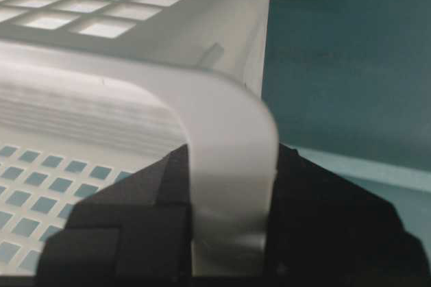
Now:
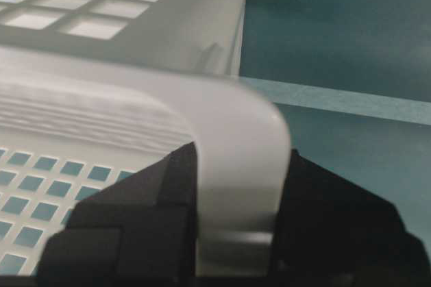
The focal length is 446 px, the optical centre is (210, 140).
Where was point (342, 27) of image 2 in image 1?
[339, 104]
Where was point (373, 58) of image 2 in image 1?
[366, 130]
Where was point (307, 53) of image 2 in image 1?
[309, 122]
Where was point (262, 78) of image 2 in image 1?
hidden
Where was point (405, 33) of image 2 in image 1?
[393, 111]
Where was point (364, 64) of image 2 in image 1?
[358, 134]
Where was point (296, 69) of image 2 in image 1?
[300, 134]
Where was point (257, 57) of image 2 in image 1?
hidden
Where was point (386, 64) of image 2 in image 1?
[378, 135]
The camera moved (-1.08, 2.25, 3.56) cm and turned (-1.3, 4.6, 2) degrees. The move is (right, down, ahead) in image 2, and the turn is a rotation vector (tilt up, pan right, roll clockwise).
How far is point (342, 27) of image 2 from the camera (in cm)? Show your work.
In image 1: (339, 104)
Lens distortion: small
Corrected for the turn = (339, 104) rotated by (1.3, -4.6, -2) degrees = (300, 91)
Shift in y = 91 − 27 = 64 px
Pixels from centre = 91 − 140 = -49 px
Depth = (focal length × move down − pixels from centre × move ahead) ÷ shift = (446 × 2.25 − (-49) × 3.56) ÷ 64 = (1003.5 − (-174.44)) ÷ 64 = 1177.94 ÷ 64 = 18.4 cm
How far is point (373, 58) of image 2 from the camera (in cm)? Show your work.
In image 1: (366, 130)
Lens distortion: small
Corrected for the turn = (366, 130) rotated by (1.3, -4.6, -2) degrees = (326, 116)
Shift in y = 116 − 58 = 58 px
Pixels from centre = 116 − 140 = -24 px
Depth = (focal length × move down − pixels from centre × move ahead) ÷ shift = (446 × 2.25 − (-24) × 3.56) ÷ 58 = (1003.5 − (-85.44)) ÷ 58 = 1088.94 ÷ 58 = 18.8 cm
